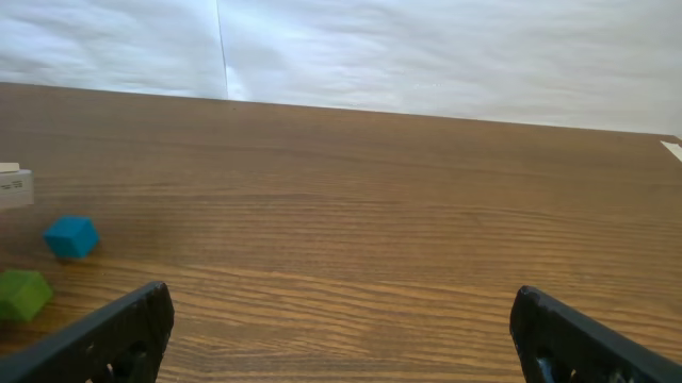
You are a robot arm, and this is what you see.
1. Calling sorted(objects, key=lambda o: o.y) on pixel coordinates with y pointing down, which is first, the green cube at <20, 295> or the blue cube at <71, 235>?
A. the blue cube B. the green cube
A
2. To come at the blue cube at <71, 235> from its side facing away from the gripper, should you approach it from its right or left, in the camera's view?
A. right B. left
B
